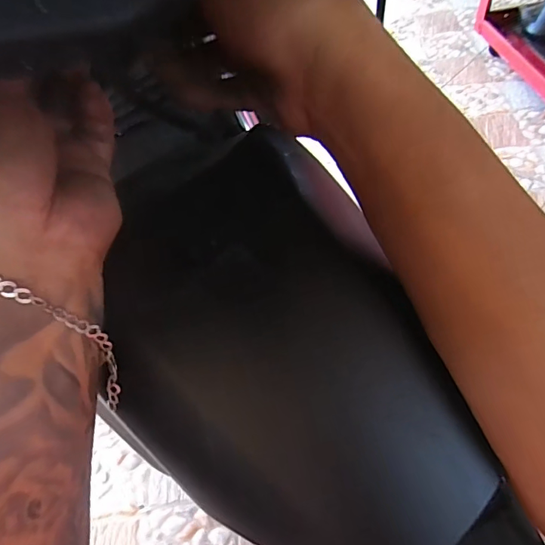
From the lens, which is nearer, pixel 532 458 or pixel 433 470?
pixel 532 458

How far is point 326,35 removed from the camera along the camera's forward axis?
0.160 meters

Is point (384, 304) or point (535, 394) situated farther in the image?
point (384, 304)

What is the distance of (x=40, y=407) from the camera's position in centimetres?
17.1

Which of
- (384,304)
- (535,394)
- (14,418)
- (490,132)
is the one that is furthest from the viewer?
(490,132)

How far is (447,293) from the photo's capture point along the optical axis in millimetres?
162

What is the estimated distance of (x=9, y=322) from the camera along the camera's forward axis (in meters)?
0.166

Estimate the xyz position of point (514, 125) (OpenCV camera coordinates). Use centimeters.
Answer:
(63.5, -38.3, 108.3)

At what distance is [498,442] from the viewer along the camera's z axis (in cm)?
16.6

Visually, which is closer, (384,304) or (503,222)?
(503,222)

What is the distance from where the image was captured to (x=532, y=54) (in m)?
1.165

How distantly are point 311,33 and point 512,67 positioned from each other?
1349 mm

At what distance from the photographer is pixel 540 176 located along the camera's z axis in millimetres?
968

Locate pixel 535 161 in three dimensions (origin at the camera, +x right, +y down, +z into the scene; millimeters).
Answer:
(653, -274, 1017)

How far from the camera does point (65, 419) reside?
0.582 feet

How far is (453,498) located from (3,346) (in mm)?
184

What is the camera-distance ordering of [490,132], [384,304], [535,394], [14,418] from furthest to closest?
[490,132]
[384,304]
[14,418]
[535,394]

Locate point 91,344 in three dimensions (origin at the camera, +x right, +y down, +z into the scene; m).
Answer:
(-0.076, 0.031, 0.190)

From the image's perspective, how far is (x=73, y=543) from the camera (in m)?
0.182

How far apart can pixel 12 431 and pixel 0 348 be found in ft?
0.101

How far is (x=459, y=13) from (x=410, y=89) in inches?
65.02

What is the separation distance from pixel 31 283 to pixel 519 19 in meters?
1.511

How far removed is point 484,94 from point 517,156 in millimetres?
237
